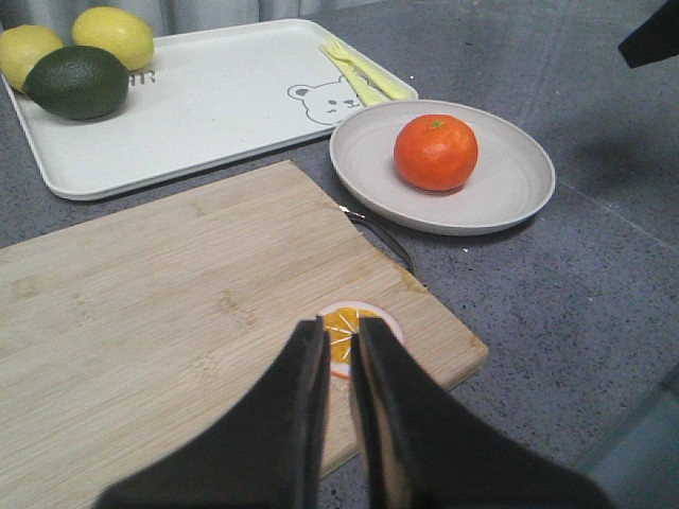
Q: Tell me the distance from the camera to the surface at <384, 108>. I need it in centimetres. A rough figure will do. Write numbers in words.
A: fifty-three centimetres
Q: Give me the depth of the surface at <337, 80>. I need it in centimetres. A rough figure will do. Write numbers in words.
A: sixty-one centimetres
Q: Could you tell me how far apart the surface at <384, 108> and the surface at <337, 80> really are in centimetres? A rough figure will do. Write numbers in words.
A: eleven centimetres
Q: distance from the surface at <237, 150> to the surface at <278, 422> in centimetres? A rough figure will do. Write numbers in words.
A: forty-three centimetres
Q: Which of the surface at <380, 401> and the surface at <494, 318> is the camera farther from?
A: the surface at <494, 318>
